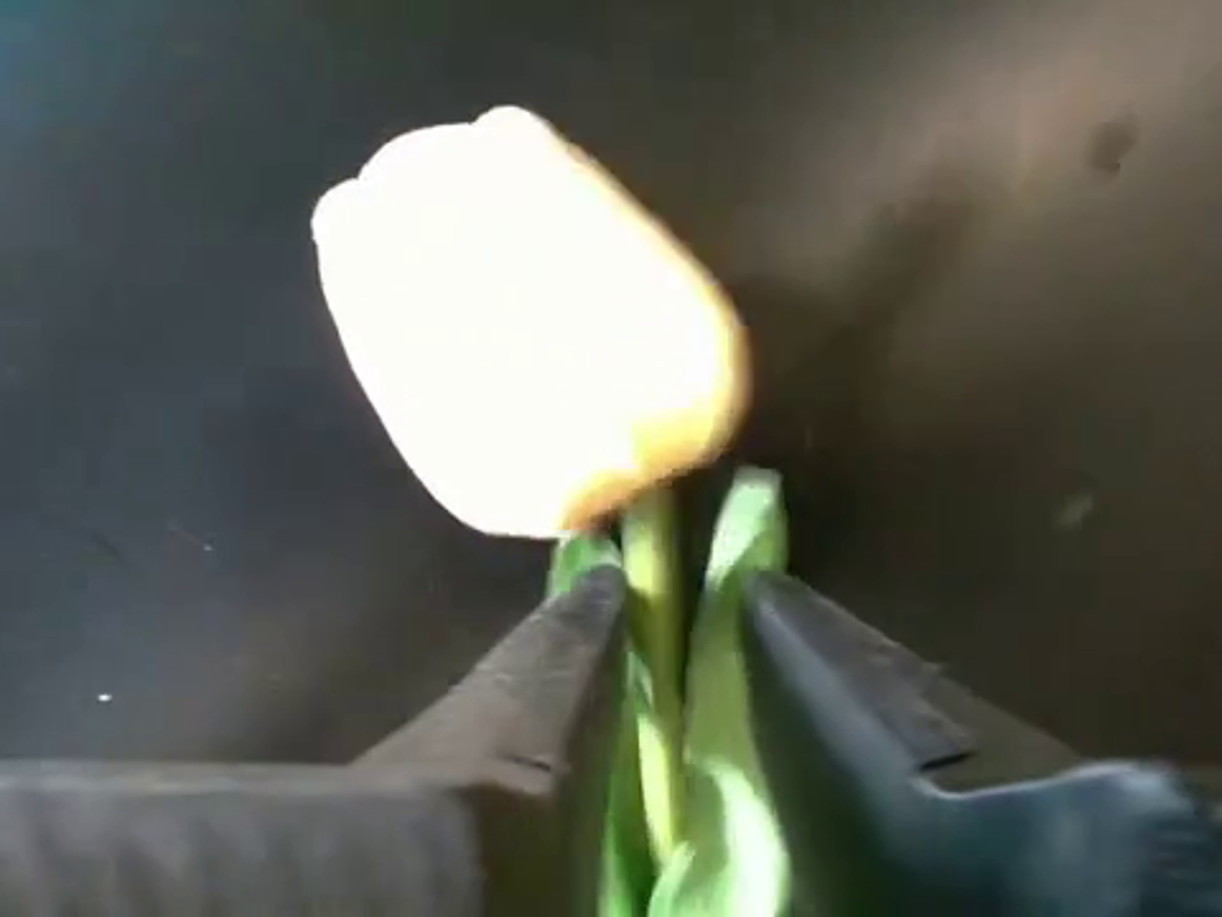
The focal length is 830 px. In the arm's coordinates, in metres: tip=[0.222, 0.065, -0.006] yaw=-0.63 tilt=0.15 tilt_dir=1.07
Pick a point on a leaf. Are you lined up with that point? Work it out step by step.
Leaf: at (737, 551)
Going straight down, the gripper lands at: (692, 609)
Offset right in the image ≈ 0.005 m
Offset up in the image ≈ 0.010 m
Image right, in the arm's axes = (cos(yaw), sin(yaw)) = (cos(-0.63), sin(-0.63)) = (0.808, -0.589)
Image up, in the arm's axes = (-sin(yaw), cos(yaw)) = (0.589, 0.808)
Move = offset right × image right + offset up × image up = 0.005 × (0.808, -0.589) + 0.010 × (0.589, 0.808) = (0.010, 0.005) m
New position = tip + move = (0.222, 0.065) + (0.010, 0.005) = (0.232, 0.070) m
Distance to move = √(0.010² + 0.005²) = 0.011 m
Lined up (within 0.02 m)? 0.011 < 0.02, so yes
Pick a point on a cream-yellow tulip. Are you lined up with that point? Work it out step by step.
Cream-yellow tulip: at (523, 322)
Going straight down, the gripper lands at: (692, 609)
Offset right in the image ≈ -0.019 m
Offset up in the image ≈ 0.038 m
Image right, in the arm's axes = (cos(yaw), sin(yaw)) = (cos(-0.63), sin(-0.63)) = (0.808, -0.589)
Image up, in the arm's axes = (-sin(yaw), cos(yaw)) = (0.589, 0.808)
Move = offset right × image right + offset up × image up = -0.019 × (0.808, -0.589) + 0.038 × (0.589, 0.808) = (0.007, 0.042) m
New position = tip + move = (0.222, 0.065) + (0.007, 0.042) = (0.229, 0.107) m
Distance to move = √(0.007² + 0.042²) = 0.043 m
Lined up (within 0.02 m)? 0.043 ≥ 0.02, so no
